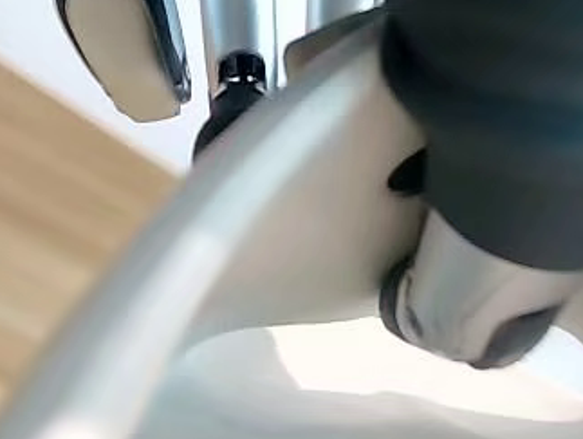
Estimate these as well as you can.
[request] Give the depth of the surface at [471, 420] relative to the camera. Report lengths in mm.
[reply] 157
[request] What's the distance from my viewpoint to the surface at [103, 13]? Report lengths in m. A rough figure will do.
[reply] 0.09
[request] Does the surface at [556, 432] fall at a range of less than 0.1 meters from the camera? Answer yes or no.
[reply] no
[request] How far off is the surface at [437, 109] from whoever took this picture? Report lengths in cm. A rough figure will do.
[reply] 6
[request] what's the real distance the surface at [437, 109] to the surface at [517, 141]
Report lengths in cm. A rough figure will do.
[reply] 1
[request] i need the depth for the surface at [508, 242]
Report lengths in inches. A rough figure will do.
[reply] 3
